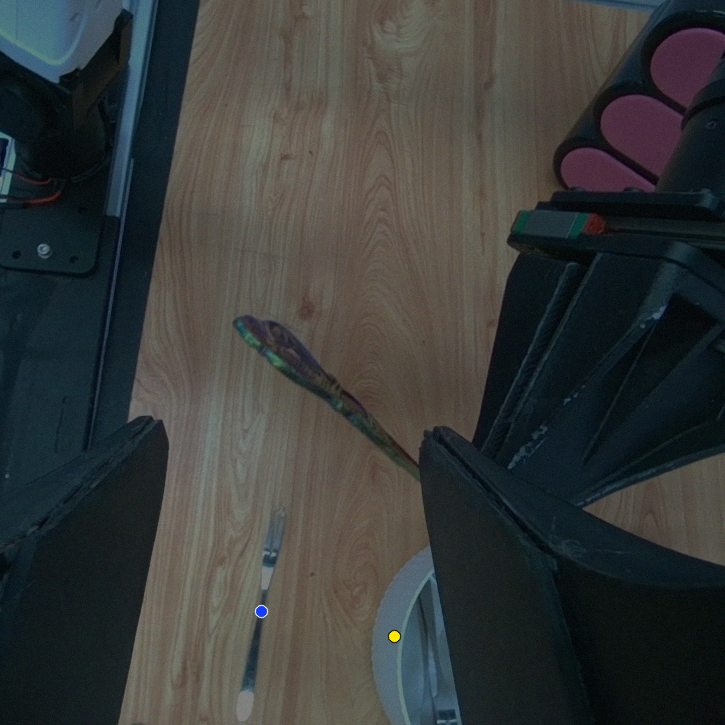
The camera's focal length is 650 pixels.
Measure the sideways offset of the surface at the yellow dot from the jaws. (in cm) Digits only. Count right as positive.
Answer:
+5.3
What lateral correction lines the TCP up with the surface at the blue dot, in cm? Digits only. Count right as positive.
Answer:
-2.2
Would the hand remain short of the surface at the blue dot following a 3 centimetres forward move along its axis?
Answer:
Yes
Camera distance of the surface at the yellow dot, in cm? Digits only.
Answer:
33.9
